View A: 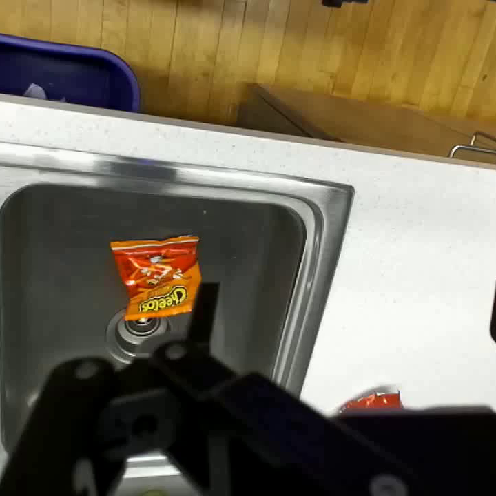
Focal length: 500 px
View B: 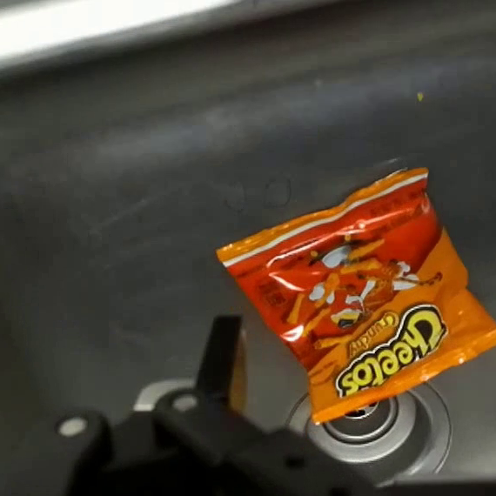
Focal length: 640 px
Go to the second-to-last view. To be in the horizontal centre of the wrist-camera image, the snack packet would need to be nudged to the right.
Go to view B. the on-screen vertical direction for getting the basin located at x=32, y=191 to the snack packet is down
